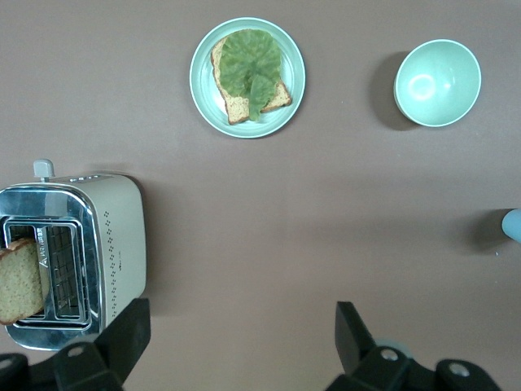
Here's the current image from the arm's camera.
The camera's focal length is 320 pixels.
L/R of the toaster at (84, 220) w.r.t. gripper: Left.
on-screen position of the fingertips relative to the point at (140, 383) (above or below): Above.
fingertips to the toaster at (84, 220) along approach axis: 26.7 centimeters.
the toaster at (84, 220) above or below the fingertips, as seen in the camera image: Above.
